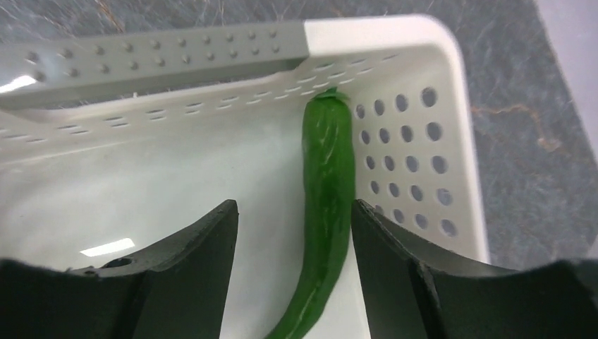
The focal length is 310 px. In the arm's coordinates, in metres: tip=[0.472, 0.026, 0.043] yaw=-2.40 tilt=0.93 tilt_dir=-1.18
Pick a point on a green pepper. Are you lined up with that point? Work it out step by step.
Green pepper: pixel (326, 191)
Where the gripper would land if lowered vertically: (273, 198)
Error right in the picture ≈ 0.022 m
Error up in the picture ≈ 0.006 m
Picture right, in the arm's axes = (cos(yaw), sin(yaw)) = (cos(-2.40), sin(-2.40)) = (-0.737, -0.675)
Picture up, in the arm's axes = (-sin(yaw), cos(yaw)) = (0.675, -0.737)
Move = error right × picture right + error up × picture up = 0.022 × (-0.737, -0.675) + 0.006 × (0.675, -0.737) = (-0.012, -0.019) m
Goal = tip + move = (0.472, 0.026) + (-0.012, -0.019) = (0.460, 0.007) m
Length of the move = √((-0.012)² + (-0.019)²) = 0.022 m
Lined up (within 0.02 m)? 0.022 ≥ 0.02, so no
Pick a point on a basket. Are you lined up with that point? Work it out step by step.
Basket: pixel (423, 85)
Where the gripper would land if lowered vertically: (273, 198)
Error right in the picture ≈ 0.039 m
Error up in the picture ≈ 0.053 m
Picture right, in the arm's axes = (cos(yaw), sin(yaw)) = (cos(-2.40), sin(-2.40)) = (-0.737, -0.675)
Picture up, in the arm's axes = (-sin(yaw), cos(yaw)) = (0.675, -0.737)
Move = error right × picture right + error up × picture up = 0.039 × (-0.737, -0.675) + 0.053 × (0.675, -0.737) = (0.007, -0.065) m
Goal = tip + move = (0.472, 0.026) + (0.007, -0.065) = (0.479, -0.039) m
Length of the move = √(0.007² + (-0.065)²) = 0.065 m
Lined up (within 0.02 m)? 0.065 ≥ 0.02, so no
